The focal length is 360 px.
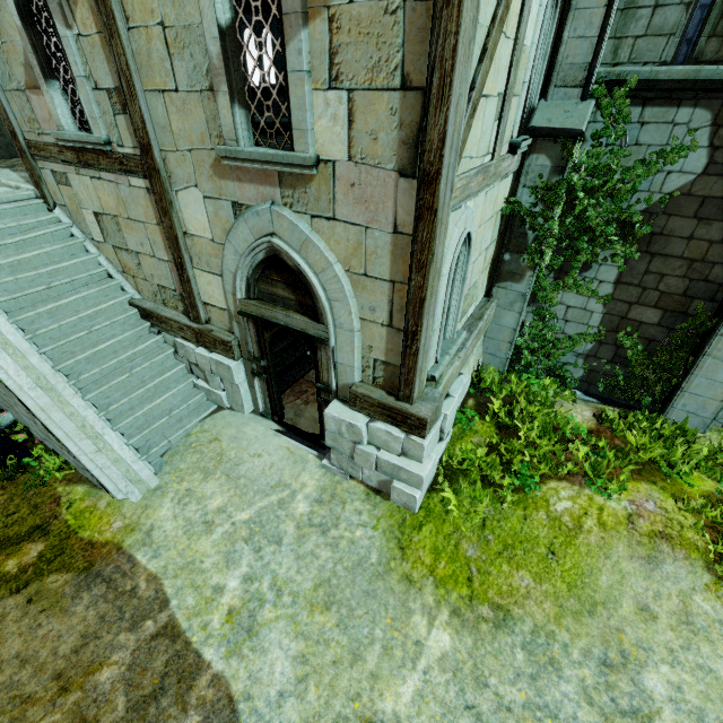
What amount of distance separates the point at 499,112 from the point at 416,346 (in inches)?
126

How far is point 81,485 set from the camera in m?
6.19

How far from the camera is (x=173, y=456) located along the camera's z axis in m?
6.66

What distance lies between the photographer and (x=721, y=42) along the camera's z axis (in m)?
5.10

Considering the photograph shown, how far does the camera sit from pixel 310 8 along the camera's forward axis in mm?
3270

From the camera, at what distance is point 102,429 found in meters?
6.11

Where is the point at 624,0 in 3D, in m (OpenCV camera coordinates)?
(3.89, -5.34, 5.35)

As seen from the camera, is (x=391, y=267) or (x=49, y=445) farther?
(x=49, y=445)

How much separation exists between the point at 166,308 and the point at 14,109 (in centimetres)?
423

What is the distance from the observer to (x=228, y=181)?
478cm

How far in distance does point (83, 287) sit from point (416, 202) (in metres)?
7.10

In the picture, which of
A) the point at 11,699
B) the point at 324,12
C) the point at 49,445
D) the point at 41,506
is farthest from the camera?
the point at 49,445

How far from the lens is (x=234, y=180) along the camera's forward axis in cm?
472

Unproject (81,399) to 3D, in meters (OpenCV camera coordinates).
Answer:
(-4.75, 0.64, 6.14)

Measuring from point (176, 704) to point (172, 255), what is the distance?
6058mm

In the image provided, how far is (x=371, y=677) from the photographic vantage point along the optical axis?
4.17 m

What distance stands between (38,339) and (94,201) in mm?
2682

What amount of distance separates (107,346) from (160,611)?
471 centimetres

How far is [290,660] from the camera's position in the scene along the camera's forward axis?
14.1 feet

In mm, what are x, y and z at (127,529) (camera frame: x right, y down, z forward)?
(-3612, 2585, 5570)

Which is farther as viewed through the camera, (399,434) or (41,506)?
(41,506)

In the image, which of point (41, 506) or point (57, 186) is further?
point (57, 186)

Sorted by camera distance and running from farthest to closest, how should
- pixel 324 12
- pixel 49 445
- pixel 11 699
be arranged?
pixel 49 445 > pixel 11 699 > pixel 324 12
